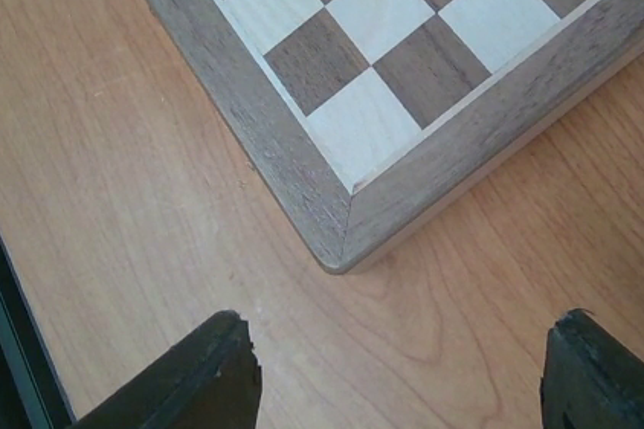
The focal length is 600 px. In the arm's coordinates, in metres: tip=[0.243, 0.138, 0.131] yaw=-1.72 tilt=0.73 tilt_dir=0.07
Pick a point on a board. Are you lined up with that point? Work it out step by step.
Board: pixel (376, 64)
Going straight down, the gripper lands at: (466, 316)
Error right in the image ≈ -0.028 m
Error up in the image ≈ 0.086 m
Image right, in the arm's axes = (cos(yaw), sin(yaw)) = (cos(-1.72), sin(-1.72)) = (-0.149, -0.989)
Image up, in the arm's axes = (-sin(yaw), cos(yaw)) = (0.989, -0.149)
Move = error right · image right + error up · image up = -0.028 · (-0.149, -0.989) + 0.086 · (0.989, -0.149) = (0.089, 0.015) m
Goal = tip + move = (0.243, 0.138) + (0.089, 0.015) = (0.332, 0.153) m
Length of the move = √(0.089² + 0.015²) = 0.090 m
Lined up (within 0.02 m)? 0.090 ≥ 0.02, so no
